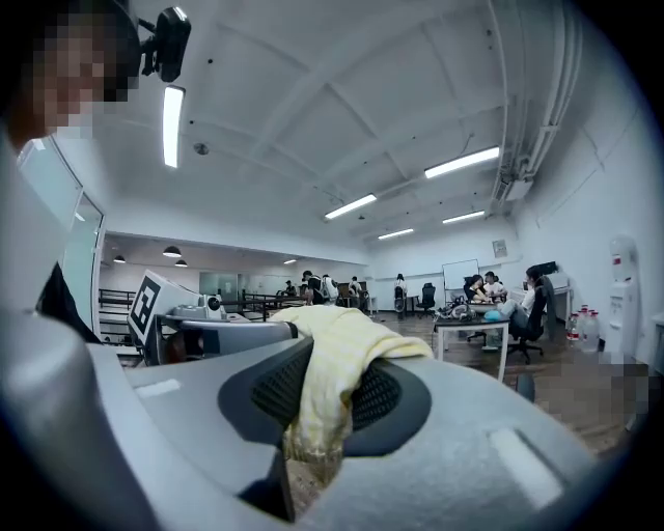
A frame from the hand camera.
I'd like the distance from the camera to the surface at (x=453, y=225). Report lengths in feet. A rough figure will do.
14 ft

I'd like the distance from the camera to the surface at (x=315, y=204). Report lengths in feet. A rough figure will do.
14 ft

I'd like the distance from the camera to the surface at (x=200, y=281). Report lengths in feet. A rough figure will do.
17 ft

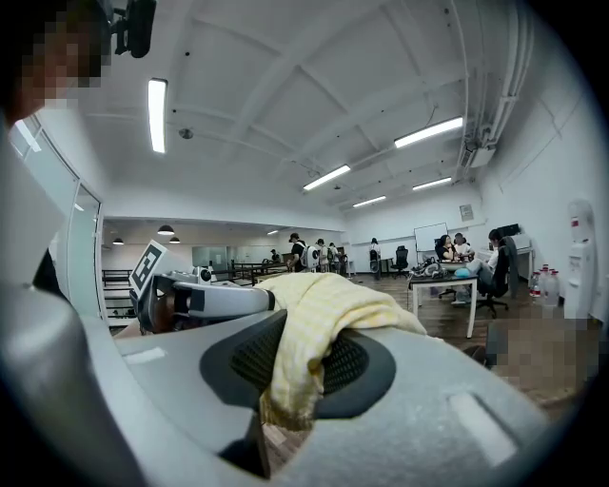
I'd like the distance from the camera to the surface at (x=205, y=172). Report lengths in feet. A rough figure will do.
9 ft

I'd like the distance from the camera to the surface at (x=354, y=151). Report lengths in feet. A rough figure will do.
10 ft

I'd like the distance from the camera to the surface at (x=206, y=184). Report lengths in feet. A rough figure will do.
9 ft

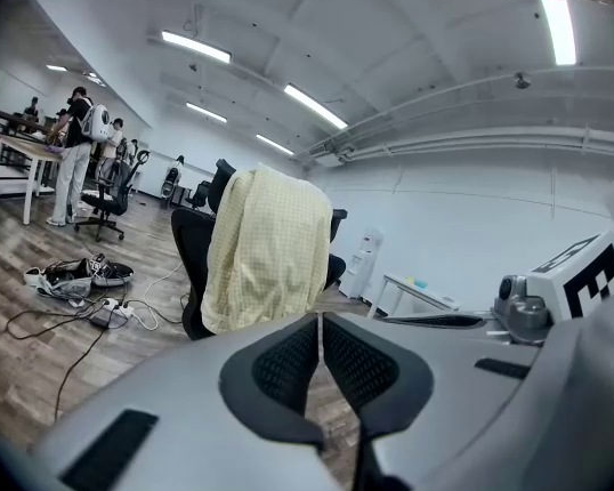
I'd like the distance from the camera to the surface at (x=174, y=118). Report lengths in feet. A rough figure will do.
12 ft

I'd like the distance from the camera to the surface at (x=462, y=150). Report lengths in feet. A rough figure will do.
6 ft

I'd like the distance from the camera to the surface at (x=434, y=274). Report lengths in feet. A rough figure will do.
7 ft

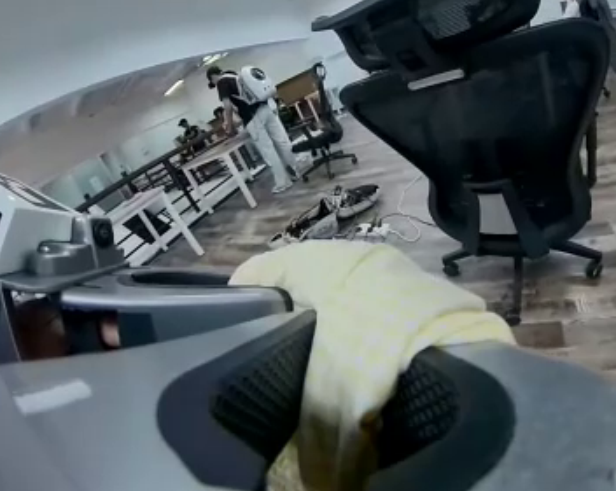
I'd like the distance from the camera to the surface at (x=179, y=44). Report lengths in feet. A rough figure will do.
10 ft

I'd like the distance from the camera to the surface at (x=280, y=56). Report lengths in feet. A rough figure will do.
15 ft

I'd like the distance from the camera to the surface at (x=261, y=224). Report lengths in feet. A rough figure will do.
8 ft

